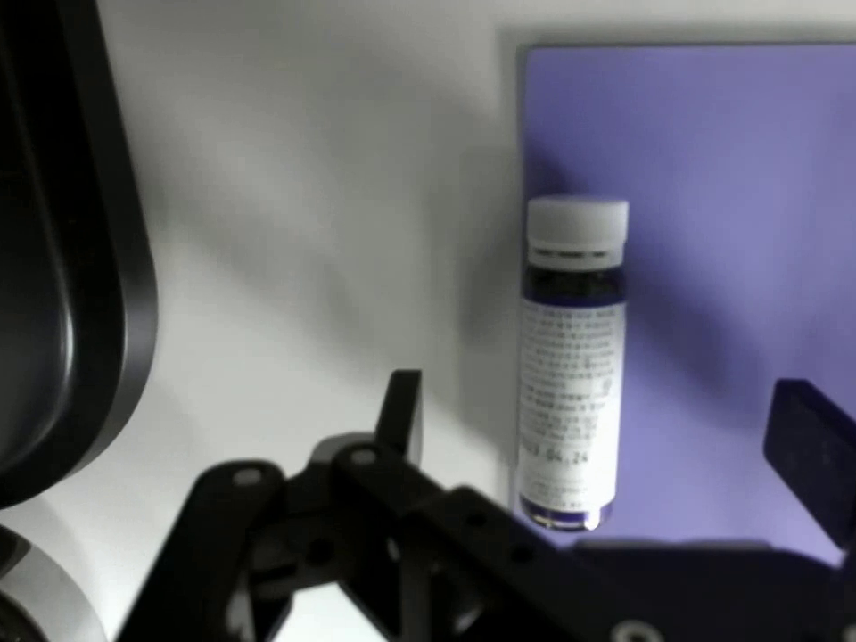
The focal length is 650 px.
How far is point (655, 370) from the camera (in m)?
0.167
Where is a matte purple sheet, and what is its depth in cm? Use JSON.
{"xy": [824, 168], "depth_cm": 15.0}
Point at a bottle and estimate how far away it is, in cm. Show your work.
Position in the image: (578, 226)
Endpoints: (566, 530), (577, 197)
Span in the image = √((577 - 566)² + (530 - 197)²) = 333 px
Physical span ≈ 7.5 cm
Distance from the camera = focal length × physical span / span in the image = 650 × 7.5 / 333 = 14.6 cm
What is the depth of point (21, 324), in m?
0.157
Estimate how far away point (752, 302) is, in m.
0.160
